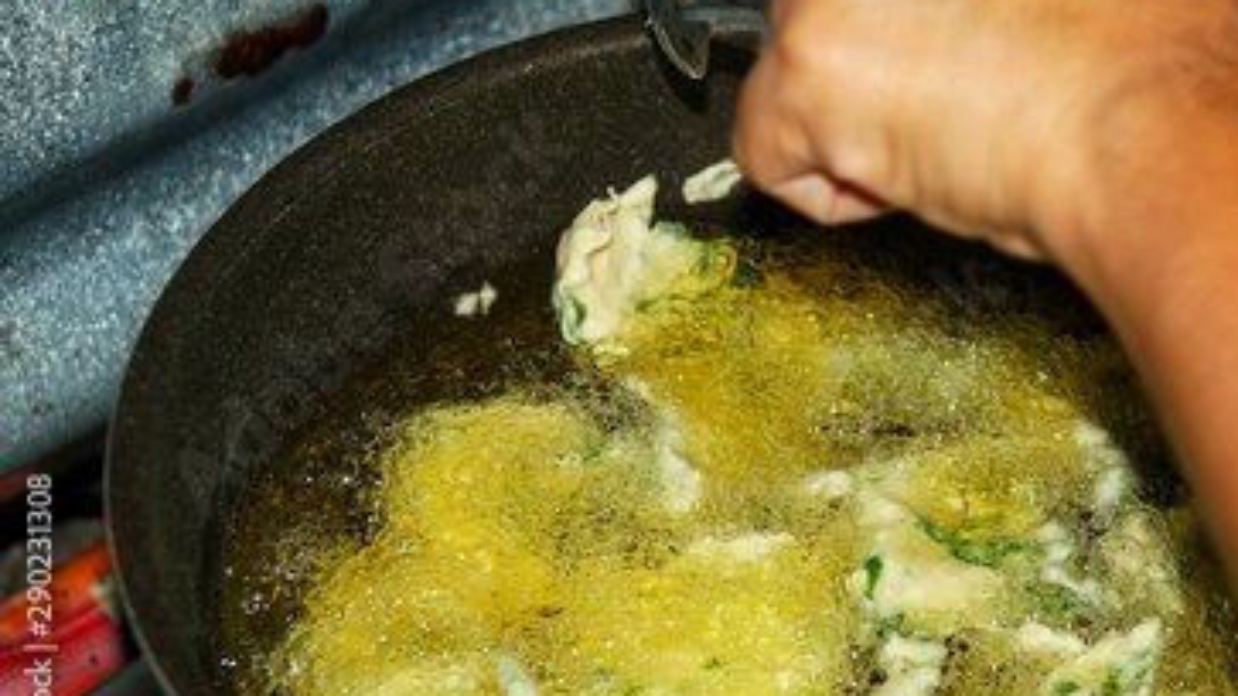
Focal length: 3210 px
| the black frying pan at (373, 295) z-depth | 77.2 cm |
